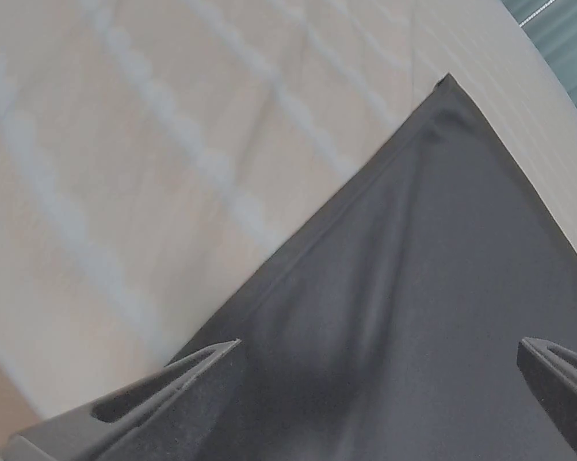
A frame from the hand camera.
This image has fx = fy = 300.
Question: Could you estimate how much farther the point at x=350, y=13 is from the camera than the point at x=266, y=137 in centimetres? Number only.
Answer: 8.3

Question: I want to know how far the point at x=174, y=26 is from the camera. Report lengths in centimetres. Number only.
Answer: 18.7

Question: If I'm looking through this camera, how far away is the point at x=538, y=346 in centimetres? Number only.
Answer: 6.8

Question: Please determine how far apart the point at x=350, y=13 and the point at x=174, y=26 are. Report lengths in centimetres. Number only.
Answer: 19.2

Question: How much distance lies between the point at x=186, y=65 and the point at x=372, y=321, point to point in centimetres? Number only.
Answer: 20.1

